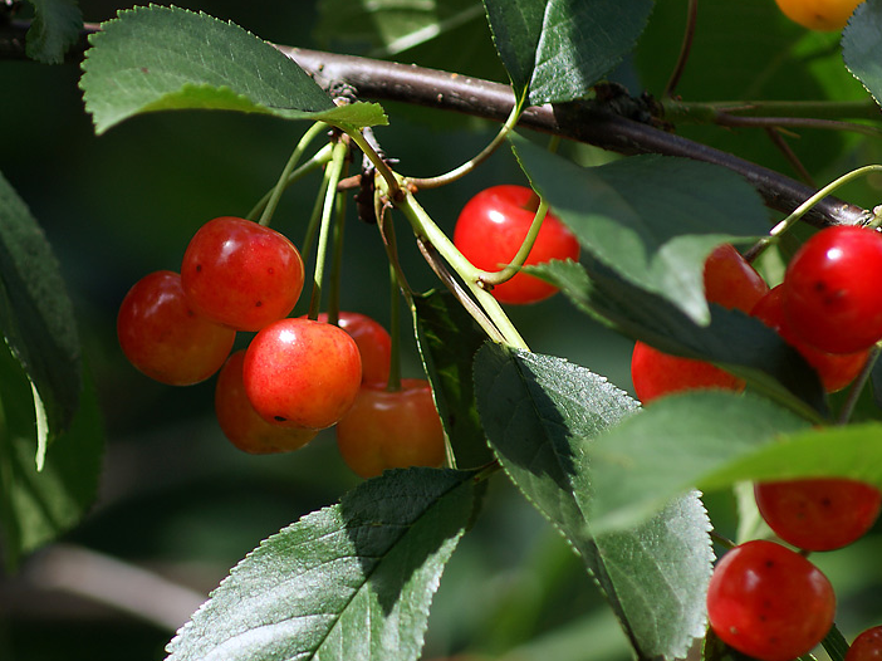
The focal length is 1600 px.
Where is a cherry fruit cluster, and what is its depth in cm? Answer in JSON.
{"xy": [275, 355], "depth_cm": 25.4}
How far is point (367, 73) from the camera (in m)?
0.290
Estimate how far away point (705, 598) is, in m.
0.232
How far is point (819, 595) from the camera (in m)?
0.234
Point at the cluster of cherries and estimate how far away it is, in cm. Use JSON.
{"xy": [813, 509], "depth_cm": 22.4}
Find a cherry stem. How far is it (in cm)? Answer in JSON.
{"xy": [326, 225], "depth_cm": 27.2}
